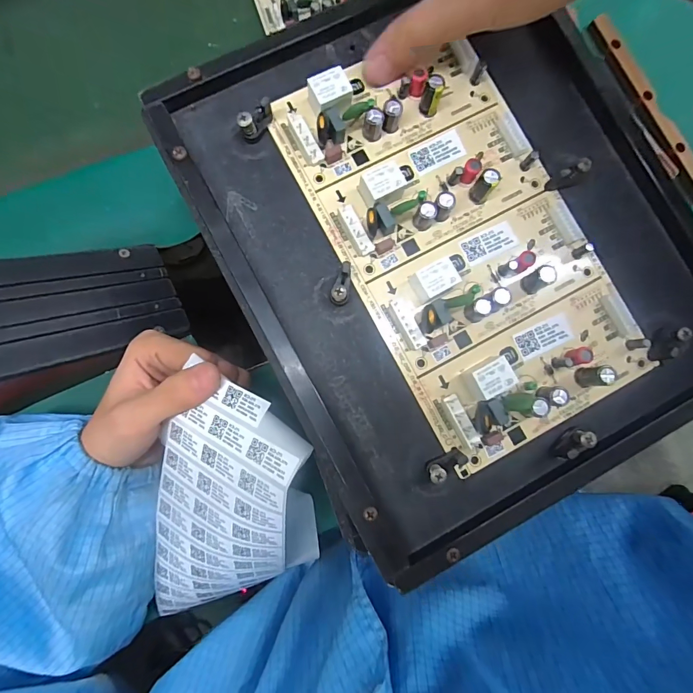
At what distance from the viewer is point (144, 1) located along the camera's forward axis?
1.143ft

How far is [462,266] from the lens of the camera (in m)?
0.208

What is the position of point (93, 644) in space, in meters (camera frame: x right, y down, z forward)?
(-0.152, 0.179, 0.234)

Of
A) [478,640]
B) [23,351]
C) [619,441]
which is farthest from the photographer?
[23,351]

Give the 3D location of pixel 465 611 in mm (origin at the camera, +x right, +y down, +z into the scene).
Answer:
(71, 158, 232)

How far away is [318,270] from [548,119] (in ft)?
0.519

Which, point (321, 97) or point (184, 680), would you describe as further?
point (184, 680)

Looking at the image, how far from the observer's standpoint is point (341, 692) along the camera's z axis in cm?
20.2

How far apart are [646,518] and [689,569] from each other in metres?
0.039

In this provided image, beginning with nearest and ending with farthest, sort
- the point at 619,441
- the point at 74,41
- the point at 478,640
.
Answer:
1. the point at 619,441
2. the point at 478,640
3. the point at 74,41

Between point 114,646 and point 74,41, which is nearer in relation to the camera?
point 114,646

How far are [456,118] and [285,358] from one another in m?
0.162

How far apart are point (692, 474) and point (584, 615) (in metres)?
1.127

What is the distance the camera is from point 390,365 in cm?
20.2

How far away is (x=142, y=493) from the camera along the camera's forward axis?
0.263 meters

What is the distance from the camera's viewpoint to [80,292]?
0.273 meters

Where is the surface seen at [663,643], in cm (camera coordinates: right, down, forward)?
(15.5, 14.5, 19.0)

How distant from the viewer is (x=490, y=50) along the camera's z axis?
219 millimetres

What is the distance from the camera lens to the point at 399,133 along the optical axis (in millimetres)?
213

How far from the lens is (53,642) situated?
0.234m

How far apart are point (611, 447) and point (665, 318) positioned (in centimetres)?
8.0

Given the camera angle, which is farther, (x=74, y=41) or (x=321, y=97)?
(x=74, y=41)

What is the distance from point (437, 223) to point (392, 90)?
3.07 inches
